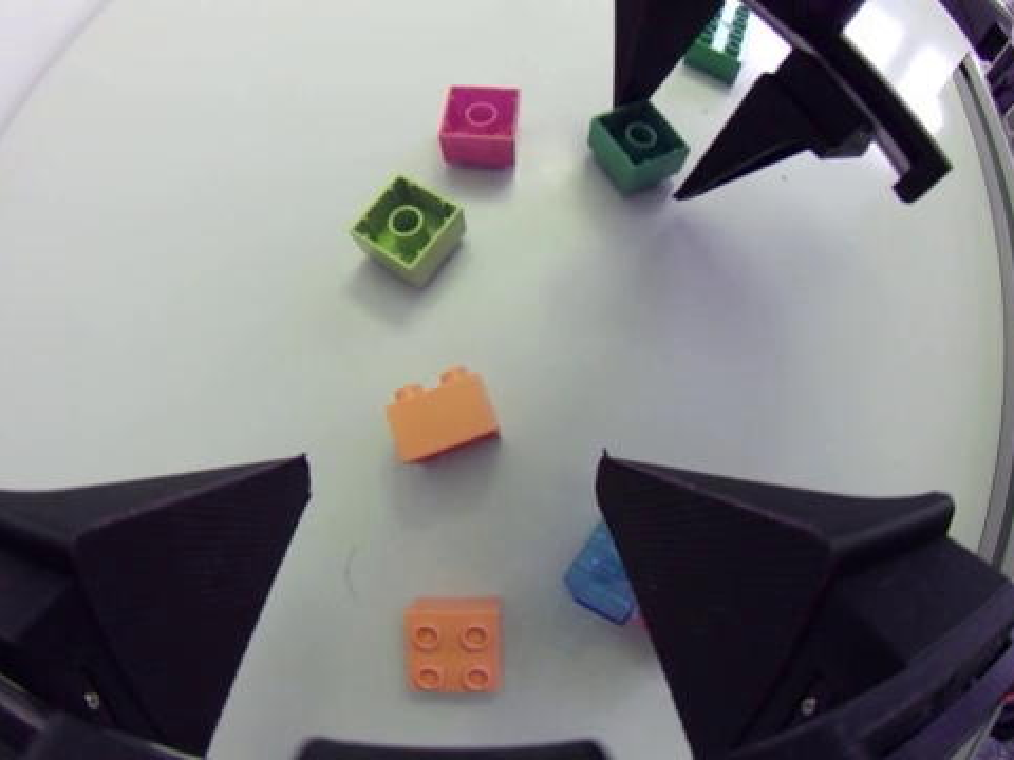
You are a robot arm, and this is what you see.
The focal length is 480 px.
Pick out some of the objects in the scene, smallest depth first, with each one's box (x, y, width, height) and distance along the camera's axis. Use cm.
1. blue toy brick: [564, 521, 74, 104]; 13.0 cm
2. orange toy brick: [406, 597, 95, 95]; 13.4 cm
3. orange toy brick: [387, 367, 112, 95]; 14.4 cm
4. lime green toy brick: [351, 177, 116, 110]; 17.3 cm
5. lime green toy brick: [587, 101, 102, 93]; 17.5 cm
6. pink toy brick: [439, 87, 81, 80]; 18.5 cm
7. lime green toy brick: [684, 2, 66, 82]; 18.8 cm

